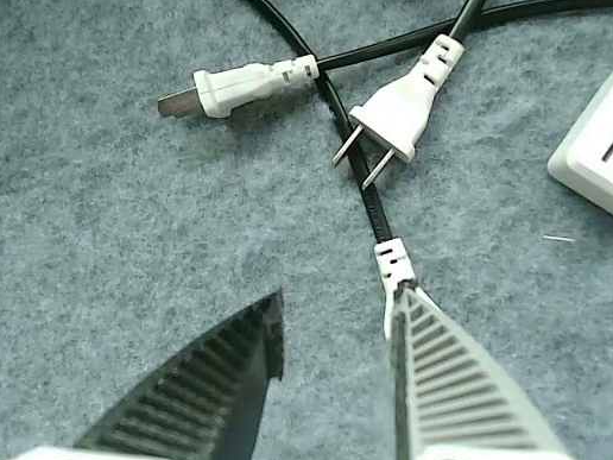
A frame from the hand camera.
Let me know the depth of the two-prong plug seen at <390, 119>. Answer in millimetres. The camera is 165 millimetres from the two-prong plug seen at <390, 119>.
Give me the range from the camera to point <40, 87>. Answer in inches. Point <40, 87> sits about 8.1 inches away.
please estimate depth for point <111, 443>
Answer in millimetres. Approximately 82 millimetres.
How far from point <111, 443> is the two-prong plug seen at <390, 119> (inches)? Close to 4.7 inches.
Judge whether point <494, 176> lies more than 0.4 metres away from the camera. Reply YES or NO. NO
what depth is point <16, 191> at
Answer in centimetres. 20.6 centimetres.
